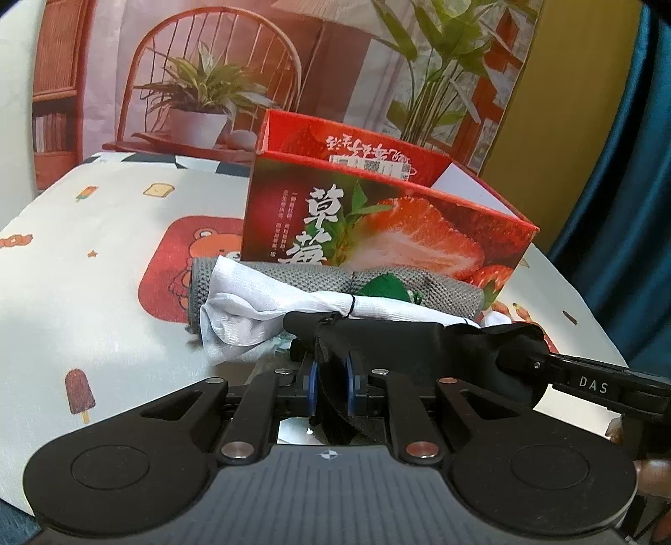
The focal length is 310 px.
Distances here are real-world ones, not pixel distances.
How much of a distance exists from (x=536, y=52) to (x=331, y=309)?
2.856 feet

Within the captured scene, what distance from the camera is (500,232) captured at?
0.934 ft

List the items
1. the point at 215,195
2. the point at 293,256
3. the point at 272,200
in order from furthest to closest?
the point at 215,195 > the point at 293,256 > the point at 272,200

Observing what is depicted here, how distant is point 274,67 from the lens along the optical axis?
55.3 cm

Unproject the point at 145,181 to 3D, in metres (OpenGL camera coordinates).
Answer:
(-0.289, 0.153, -0.404)

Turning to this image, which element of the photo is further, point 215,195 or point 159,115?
point 159,115

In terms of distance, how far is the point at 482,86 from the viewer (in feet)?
1.95

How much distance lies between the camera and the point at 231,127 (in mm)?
628

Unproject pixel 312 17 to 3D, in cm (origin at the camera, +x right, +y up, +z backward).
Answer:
(-3.8, 55.7, -48.3)

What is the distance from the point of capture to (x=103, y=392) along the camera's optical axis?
0.527 ft

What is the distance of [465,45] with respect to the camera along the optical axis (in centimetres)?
52.6

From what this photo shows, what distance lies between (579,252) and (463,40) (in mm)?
615

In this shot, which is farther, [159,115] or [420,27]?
[159,115]

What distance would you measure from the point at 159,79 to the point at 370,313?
28.20 inches

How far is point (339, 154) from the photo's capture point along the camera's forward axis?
1.435 feet

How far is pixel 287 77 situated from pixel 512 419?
0.71 m

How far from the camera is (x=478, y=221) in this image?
0.27m

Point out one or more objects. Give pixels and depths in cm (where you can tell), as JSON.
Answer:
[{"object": "black cloth", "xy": [420, 348]}, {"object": "cartoon-printed tablecloth", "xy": [105, 252], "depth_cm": 26.3}, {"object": "white tied cloth", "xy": [260, 310], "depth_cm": 17.4}, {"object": "grey knitted cloth", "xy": [289, 279]}, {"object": "open red strawberry-printed box", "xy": [378, 222], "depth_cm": 26.1}]
